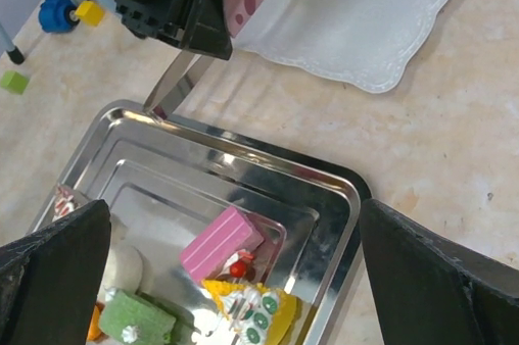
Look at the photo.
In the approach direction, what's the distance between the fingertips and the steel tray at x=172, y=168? 199 mm
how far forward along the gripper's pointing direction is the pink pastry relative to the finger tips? 98 mm
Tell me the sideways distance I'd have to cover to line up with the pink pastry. Left by 10 mm
